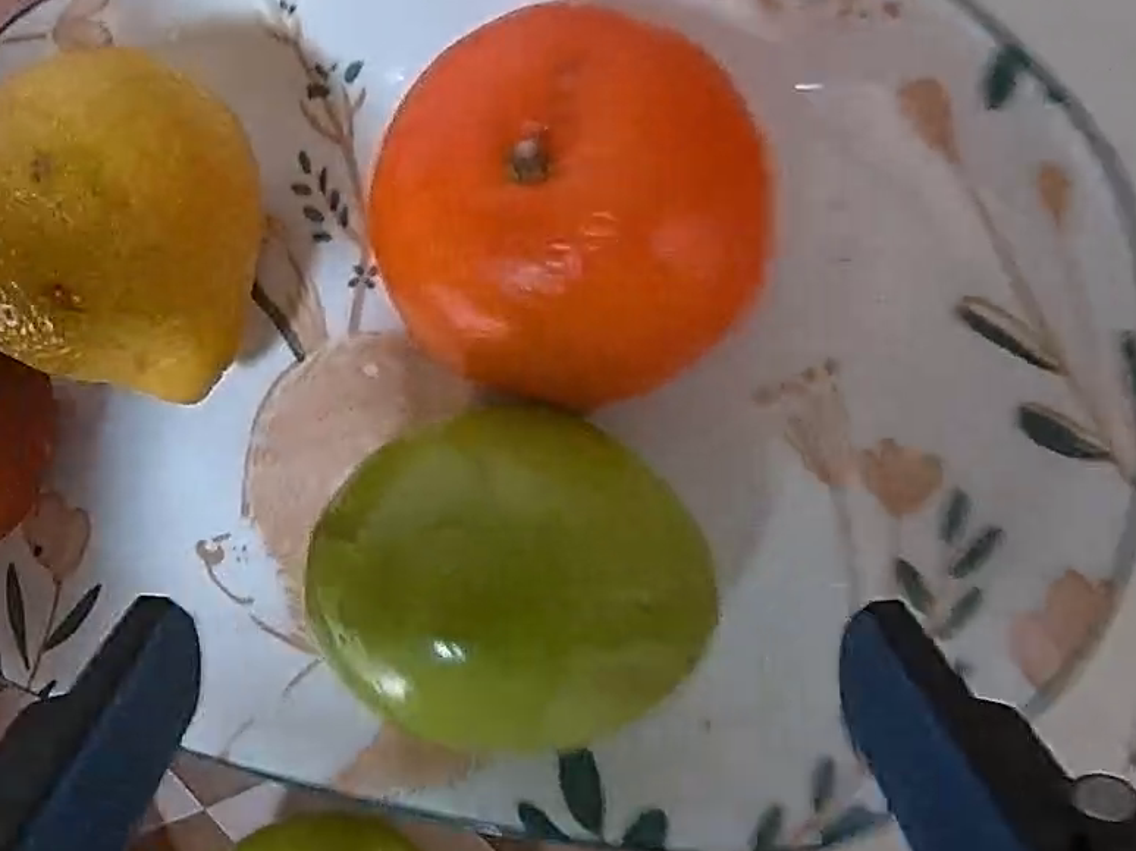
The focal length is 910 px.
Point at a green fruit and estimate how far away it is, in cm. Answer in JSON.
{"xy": [510, 581], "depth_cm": 11.5}
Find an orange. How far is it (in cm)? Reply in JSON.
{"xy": [567, 204], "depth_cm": 11.6}
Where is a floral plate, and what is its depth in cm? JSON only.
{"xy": [926, 415], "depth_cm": 14.5}
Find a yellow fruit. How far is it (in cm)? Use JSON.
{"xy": [102, 190], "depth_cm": 12.7}
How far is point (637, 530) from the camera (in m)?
0.118
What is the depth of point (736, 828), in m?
0.132
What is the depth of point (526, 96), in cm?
11.8
